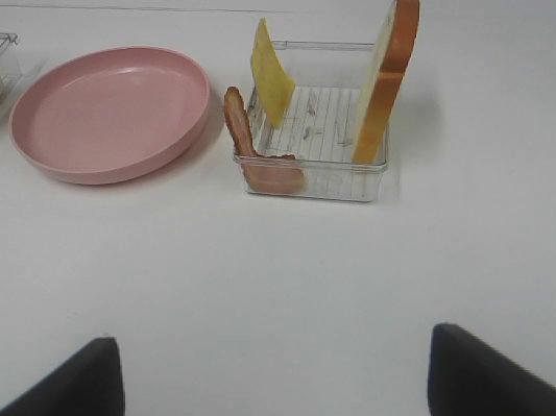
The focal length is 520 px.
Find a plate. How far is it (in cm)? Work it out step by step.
Location: (113, 114)
Edges: (13, 140), (208, 91)
Span in pixels = sqrt((208 - 13)^2 + (140 - 91)^2) = 201 px
True span ≈ 19.9 cm
Depth = focal length * true span / span in pixels = 520 * 19.9 / 201 = 51.5 cm
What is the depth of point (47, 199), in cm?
49.6
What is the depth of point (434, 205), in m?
0.460
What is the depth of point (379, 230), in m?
0.446
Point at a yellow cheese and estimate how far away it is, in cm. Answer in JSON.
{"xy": [274, 86], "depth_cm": 54.2}
